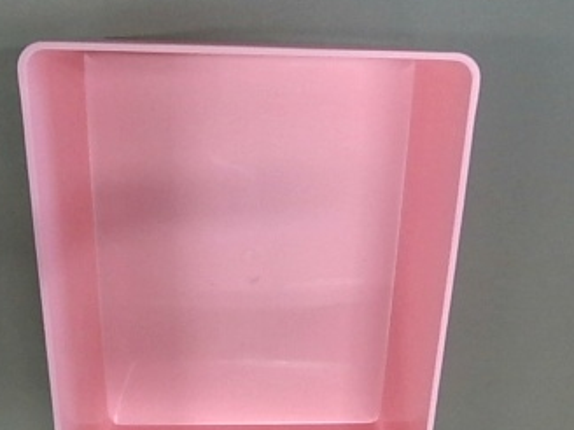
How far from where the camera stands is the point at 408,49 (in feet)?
1.47

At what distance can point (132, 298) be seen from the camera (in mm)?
503

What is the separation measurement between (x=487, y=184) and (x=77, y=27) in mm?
299

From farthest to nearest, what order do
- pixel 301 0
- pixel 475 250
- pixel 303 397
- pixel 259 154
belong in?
pixel 303 397 > pixel 475 250 > pixel 259 154 > pixel 301 0

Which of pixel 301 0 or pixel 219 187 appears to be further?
pixel 219 187

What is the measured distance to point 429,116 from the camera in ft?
1.39

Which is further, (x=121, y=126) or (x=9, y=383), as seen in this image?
(x=9, y=383)

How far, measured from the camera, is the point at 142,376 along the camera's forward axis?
528 mm

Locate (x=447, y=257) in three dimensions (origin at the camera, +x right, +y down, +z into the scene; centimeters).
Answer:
(9.4, 2.5, 40.0)

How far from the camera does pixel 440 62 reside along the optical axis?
37.4 centimetres

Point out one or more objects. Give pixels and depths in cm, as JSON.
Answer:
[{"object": "pink bin", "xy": [247, 292], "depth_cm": 50.6}]

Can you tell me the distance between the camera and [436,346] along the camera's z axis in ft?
1.37

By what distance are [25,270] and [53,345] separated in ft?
0.34

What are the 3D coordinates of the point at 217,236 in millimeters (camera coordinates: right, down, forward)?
(-50, 16, 489)

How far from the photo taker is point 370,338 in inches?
20.64

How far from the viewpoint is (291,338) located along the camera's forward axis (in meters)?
0.52

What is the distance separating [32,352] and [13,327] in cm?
2.4

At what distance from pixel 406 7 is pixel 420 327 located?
0.21 m
